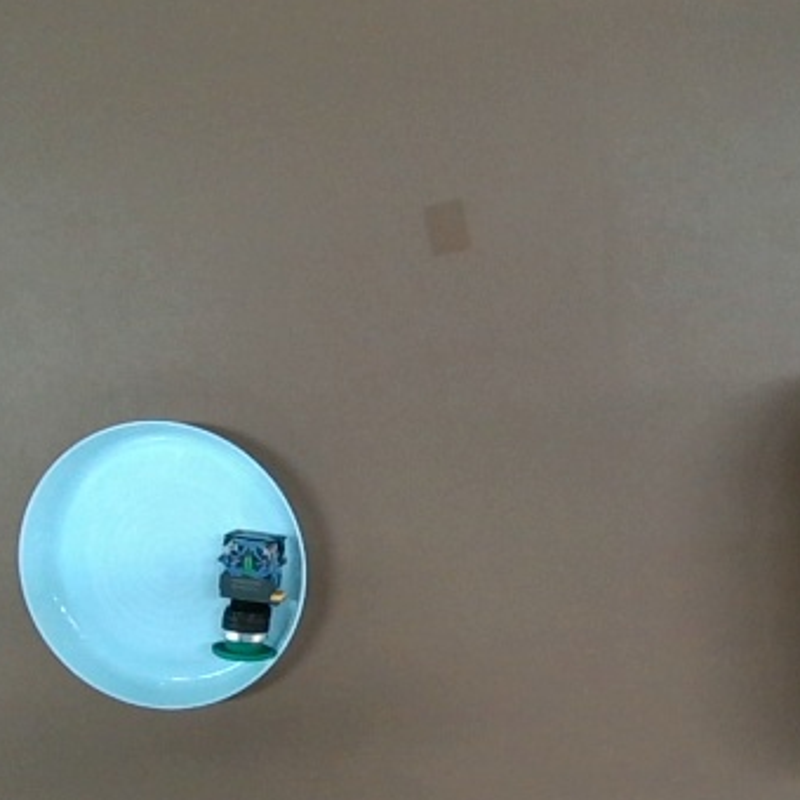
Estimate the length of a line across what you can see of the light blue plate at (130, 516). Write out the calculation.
Real span ~ 18.3 cm
Edges: (163, 422), (163, 707)
Span in pixels = 707 - 422 = 285 px
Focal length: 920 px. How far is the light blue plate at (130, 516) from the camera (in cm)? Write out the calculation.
Distance = focal length * real span / span in pixels = 920 * 18.3 / 285 = 59.1 cm
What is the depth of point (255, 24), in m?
0.535
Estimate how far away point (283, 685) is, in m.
0.596
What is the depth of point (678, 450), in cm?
55.6
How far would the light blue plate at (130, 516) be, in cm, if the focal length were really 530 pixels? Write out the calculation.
Distance = focal length * real span / span in pixels = 530 * 18.3 / 285 = 34.0 cm
